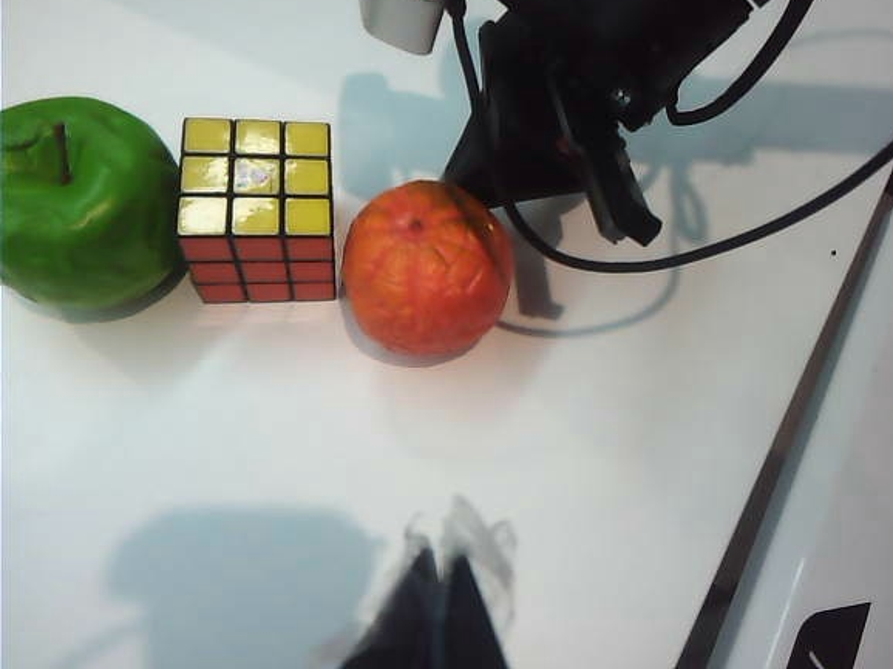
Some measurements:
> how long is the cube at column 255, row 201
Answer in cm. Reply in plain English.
My estimate is 7.8 cm.
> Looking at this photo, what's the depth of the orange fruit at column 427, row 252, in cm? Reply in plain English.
26.4 cm.
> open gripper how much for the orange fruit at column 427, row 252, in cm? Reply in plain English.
Approximately 6.8 cm.
